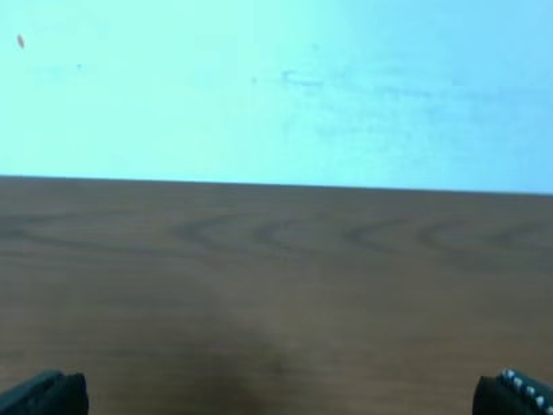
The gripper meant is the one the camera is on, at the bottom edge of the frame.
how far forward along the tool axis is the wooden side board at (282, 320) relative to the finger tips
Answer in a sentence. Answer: The axial distance from the jaws to the wooden side board at (282, 320) is 279 mm.
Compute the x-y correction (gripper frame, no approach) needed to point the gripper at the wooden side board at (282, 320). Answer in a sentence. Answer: Aligning the claw with the wooden side board at (282, 320) in the end effector's frame takes 1 mm left and 184 mm down.
